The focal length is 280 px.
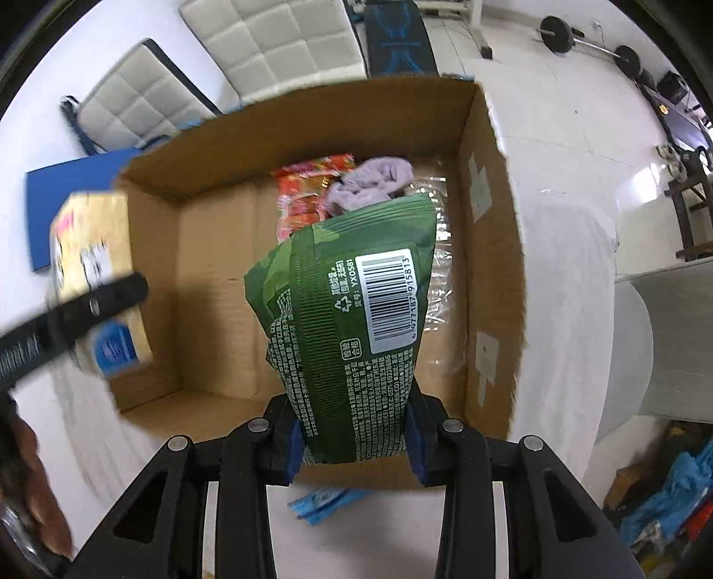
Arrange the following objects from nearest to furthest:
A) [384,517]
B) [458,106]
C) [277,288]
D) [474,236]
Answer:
[277,288] < [458,106] < [474,236] < [384,517]

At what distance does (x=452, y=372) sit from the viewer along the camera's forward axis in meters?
0.227

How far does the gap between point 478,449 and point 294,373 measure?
0.058 metres

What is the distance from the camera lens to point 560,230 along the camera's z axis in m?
0.208

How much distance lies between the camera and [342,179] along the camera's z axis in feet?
0.671

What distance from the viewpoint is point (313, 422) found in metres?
0.086

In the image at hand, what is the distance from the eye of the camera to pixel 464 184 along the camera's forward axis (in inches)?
7.90

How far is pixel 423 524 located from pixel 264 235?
0.357 metres

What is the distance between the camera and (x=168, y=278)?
0.852 ft

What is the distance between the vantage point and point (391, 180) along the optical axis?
0.635ft

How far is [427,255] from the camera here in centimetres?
7.6

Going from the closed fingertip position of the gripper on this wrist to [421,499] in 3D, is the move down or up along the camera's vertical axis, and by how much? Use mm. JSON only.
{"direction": "down", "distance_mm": 172}

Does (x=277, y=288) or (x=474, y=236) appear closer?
(x=277, y=288)

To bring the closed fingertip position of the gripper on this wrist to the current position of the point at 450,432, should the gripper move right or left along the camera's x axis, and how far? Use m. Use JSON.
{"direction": "right", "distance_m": 0.026}

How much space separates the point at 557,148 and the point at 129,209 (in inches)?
18.64

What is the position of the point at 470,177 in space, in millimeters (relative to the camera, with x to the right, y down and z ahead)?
(88, -95, 183)

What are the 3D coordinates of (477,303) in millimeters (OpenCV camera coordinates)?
(94, 2, 197)

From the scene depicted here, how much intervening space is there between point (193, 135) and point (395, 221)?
183mm

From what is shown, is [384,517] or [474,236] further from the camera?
[384,517]

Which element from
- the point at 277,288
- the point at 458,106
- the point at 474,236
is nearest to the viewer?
the point at 277,288

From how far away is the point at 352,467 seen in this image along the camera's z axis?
0.509 ft

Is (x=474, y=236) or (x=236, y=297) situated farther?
(x=236, y=297)

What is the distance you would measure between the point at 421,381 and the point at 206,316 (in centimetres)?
22.9

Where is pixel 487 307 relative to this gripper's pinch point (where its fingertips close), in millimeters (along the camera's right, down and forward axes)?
(91, -32, 47)

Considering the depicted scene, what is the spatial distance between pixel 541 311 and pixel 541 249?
2.28 inches

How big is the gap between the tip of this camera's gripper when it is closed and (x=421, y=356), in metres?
0.118

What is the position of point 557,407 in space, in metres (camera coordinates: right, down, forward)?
(0.203, 0.107, 0.205)
